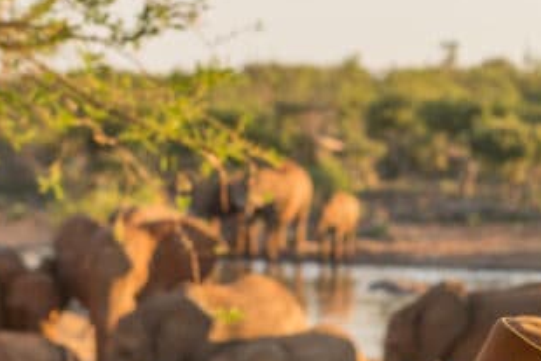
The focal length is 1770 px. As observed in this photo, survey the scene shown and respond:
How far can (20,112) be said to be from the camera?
462 centimetres

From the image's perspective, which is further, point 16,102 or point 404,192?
point 404,192

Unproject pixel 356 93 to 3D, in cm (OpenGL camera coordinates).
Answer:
(276, 278, -5661)

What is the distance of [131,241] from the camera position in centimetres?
1400

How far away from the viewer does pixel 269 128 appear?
1904 inches

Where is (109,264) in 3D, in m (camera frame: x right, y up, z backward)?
(-1.27, -0.66, -13.90)

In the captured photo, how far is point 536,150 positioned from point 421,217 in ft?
9.73

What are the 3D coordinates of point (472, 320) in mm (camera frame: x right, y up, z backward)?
(1374, -951, -12022)

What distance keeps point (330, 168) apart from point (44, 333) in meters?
24.9

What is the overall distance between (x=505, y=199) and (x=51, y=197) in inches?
429

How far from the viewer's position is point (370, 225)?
1403 inches

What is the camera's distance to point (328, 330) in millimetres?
11496

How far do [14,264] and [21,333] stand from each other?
205cm

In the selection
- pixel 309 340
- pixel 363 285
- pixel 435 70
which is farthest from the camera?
pixel 435 70

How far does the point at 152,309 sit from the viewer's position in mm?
11671

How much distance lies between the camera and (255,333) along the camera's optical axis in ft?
38.1

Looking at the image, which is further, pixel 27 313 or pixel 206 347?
pixel 27 313

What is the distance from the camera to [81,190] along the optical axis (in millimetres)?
35242

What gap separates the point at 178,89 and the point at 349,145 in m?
39.8

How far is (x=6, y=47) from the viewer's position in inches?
178

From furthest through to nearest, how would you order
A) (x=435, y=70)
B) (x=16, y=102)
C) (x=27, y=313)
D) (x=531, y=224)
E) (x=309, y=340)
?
(x=435, y=70), (x=531, y=224), (x=27, y=313), (x=309, y=340), (x=16, y=102)

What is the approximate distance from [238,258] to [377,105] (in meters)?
19.4
